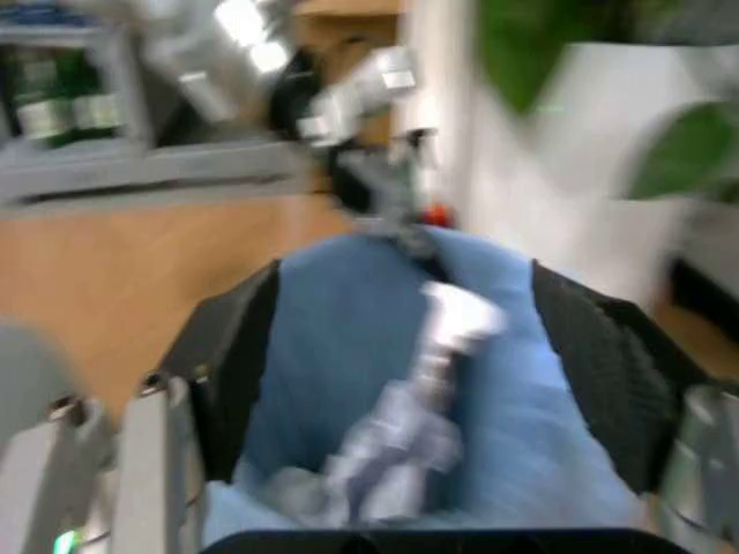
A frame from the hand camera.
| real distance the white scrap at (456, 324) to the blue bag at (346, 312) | 94mm |
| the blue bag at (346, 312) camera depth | 325mm |
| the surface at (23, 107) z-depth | 1193mm |
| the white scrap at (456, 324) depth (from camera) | 288mm |
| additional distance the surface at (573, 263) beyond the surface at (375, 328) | 226mm |
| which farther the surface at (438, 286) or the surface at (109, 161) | The surface at (109, 161) |
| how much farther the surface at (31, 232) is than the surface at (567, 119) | 560mm |
